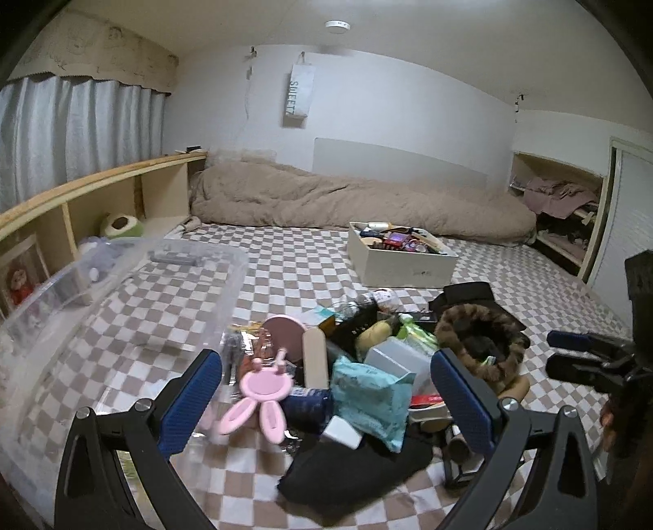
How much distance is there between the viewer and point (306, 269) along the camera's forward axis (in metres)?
0.75

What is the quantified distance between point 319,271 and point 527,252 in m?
1.25

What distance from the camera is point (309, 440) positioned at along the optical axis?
0.29 metres

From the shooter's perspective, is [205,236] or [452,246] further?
[452,246]

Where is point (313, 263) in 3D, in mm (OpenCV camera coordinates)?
(-35, -52, 789)

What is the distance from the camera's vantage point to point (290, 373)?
0.40 meters

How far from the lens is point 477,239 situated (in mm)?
1129

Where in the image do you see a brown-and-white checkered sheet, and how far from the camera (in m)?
(294, 269), 0.745 m

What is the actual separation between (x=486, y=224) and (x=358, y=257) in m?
0.85

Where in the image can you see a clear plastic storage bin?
(123,277)

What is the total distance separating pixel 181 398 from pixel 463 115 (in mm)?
1731

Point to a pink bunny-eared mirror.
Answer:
(261, 391)

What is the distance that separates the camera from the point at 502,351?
0.33 m

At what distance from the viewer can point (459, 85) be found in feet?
3.30

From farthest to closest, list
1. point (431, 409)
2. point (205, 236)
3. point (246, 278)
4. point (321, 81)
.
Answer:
point (321, 81) → point (205, 236) → point (246, 278) → point (431, 409)

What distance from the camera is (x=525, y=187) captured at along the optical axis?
1.23 m

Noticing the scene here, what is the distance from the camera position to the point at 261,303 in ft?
1.94

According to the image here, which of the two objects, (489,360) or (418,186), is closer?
(489,360)

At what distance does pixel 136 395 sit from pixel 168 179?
93.0 centimetres

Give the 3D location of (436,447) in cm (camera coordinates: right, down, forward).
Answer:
(16.6, 24.8, 28.4)
